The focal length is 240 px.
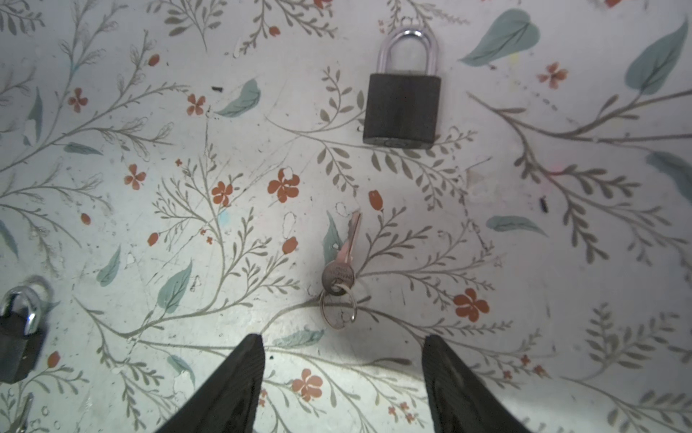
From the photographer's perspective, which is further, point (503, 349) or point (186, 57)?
point (186, 57)

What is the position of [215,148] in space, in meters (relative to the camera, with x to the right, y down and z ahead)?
(-0.071, -0.032, 0.134)

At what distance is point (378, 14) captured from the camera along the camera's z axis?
12.0 cm

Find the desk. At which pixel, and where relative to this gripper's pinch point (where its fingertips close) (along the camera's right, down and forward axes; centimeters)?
(112, 188), offset (-13.8, -6.3, 5.0)

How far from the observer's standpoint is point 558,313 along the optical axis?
0.105 metres

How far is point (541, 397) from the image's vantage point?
10.6 cm

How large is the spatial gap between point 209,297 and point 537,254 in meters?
0.164

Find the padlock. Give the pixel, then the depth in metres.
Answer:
(402, 108), 0.105 metres

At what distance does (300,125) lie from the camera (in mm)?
126

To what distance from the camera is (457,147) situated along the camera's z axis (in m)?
0.113

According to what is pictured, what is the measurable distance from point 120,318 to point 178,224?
0.065 metres

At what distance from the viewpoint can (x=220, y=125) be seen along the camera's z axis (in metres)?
0.133

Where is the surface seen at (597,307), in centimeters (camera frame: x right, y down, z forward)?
(10.8, 3.8, 10.3)

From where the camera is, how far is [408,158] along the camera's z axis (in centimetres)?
11.7

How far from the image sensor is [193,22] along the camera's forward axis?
137 mm

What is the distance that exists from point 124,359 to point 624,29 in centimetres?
29.4

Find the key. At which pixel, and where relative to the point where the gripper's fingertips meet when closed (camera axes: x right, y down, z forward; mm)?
(342,258), offset (1, -28, 27)

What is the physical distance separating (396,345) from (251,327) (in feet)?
0.248

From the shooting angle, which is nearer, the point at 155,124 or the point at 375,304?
the point at 375,304
